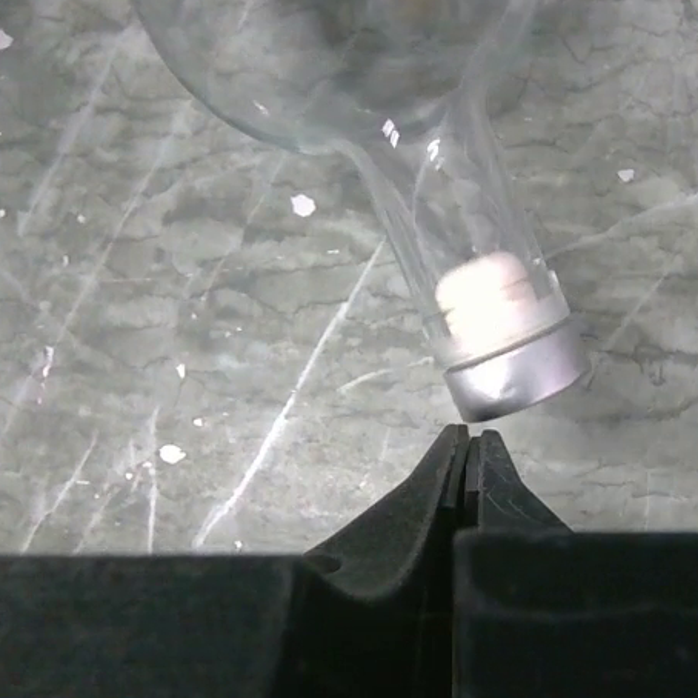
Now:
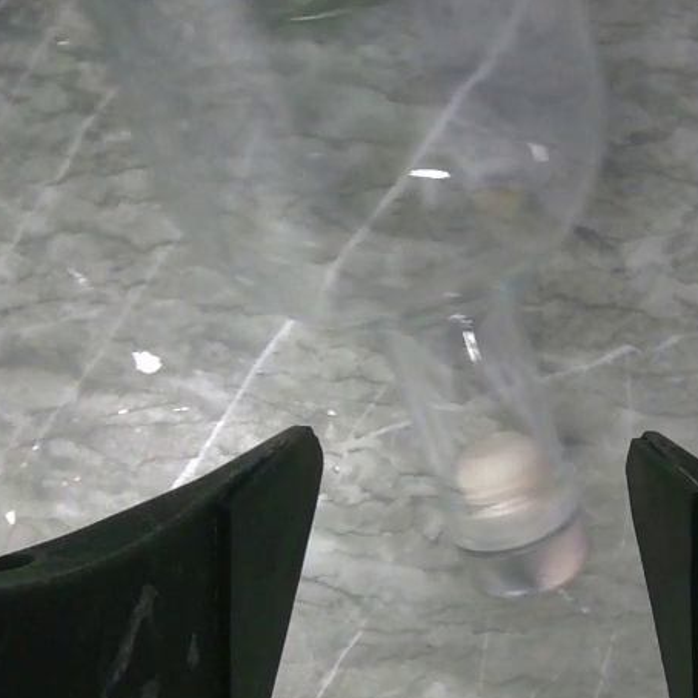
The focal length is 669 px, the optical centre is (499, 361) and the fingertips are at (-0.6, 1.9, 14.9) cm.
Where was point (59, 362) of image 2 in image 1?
[226, 211]
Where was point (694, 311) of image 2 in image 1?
out of view
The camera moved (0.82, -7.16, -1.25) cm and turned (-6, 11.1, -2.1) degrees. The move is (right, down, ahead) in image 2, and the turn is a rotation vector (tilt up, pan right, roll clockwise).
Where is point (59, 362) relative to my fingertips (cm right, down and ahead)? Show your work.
Match in image 1: (226, 211)
Lens distortion: small
With the camera's turn undone = (226, 211) rotated by (6, -11.1, 2.1) degrees = (55, 100)
Disparity in y = 100 - 362 = -262 px
Pixels from centre = 100 - 361 = -261 px
Depth = (focal length * move down - pixels from centre * move ahead) / disparity = (669 * (-7.16) - (-261) * (-1.25)) / (-262) = (-4790.04 - 326.25) / (-262) = -5116.29 / (-262) = 19.5 cm
Right of the camera ≈ -13.0 cm
Down from the camera ≈ 0.0 cm
Offset = (right, down, depth) - fingertips = (-13.0, 0.0, 19.5) - (-0.6, 1.9, 14.9) = (-12.4, -1.9, 4.6) cm
Would the fingertips close on that exact spot? no
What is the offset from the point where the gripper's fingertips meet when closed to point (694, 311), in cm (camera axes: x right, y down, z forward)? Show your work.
Match in image 1: out of view, so can't triangulate
Estimated depth ≈ 20.3 cm
Right of the camera = (x - centre x) * depth / focal length = (694 - 499) * 20.3 / 669 = 5.9 cm
Down from the camera = (y - centre y) * depth / focal length = (311 - 361) * 20.3 / 669 = -1.5 cm
Offset = (right, down, depth) - fingertips = (5.9, -1.5, 20.3) - (-0.6, 1.9, 14.9) = (6.5, -3.4, 5.4) cm
Would the fingertips close on that exact spot? no
